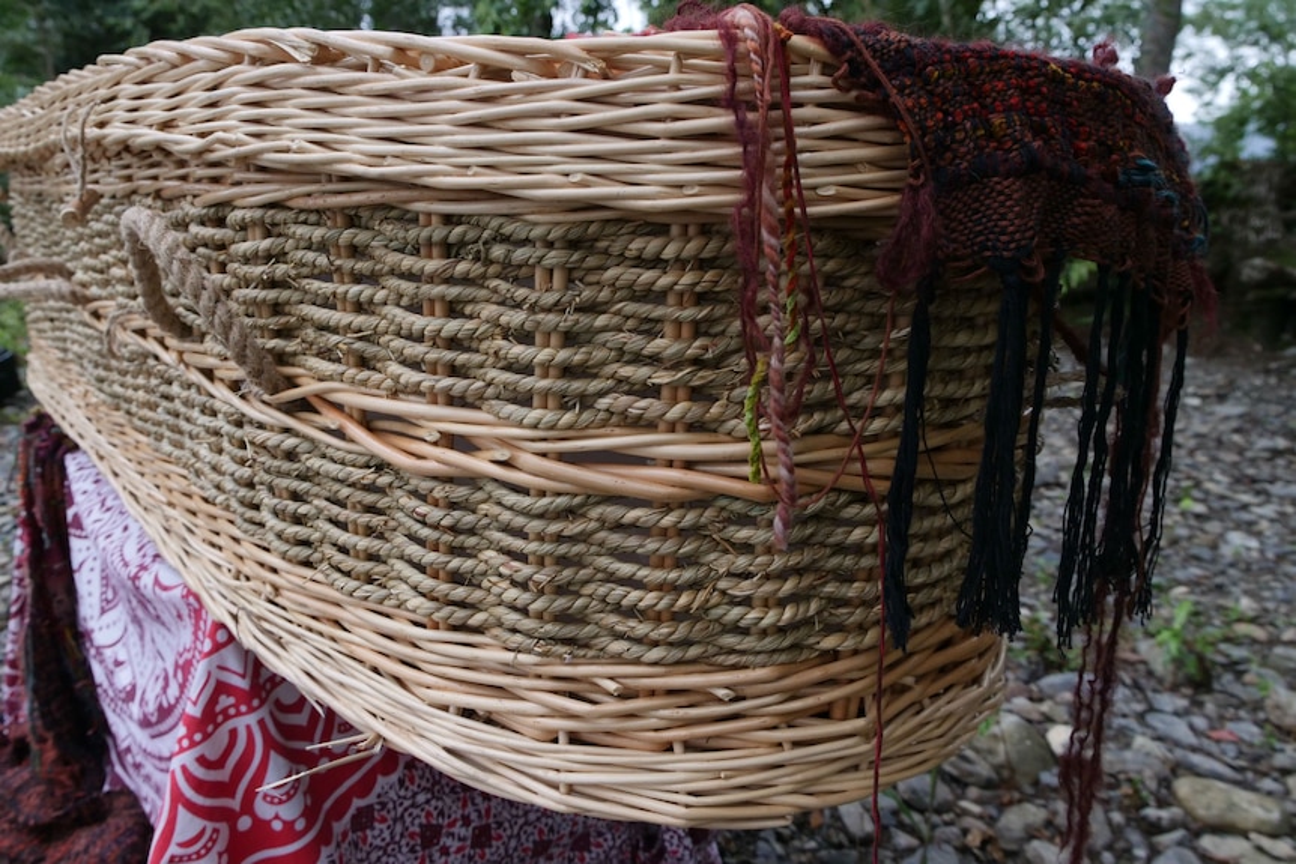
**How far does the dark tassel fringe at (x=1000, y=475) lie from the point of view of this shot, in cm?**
59cm

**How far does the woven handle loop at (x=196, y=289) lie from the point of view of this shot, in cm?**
71cm

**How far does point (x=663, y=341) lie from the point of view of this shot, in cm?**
58cm

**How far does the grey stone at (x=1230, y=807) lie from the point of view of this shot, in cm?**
130cm

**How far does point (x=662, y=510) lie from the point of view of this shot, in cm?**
60cm

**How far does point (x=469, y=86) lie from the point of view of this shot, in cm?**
57cm

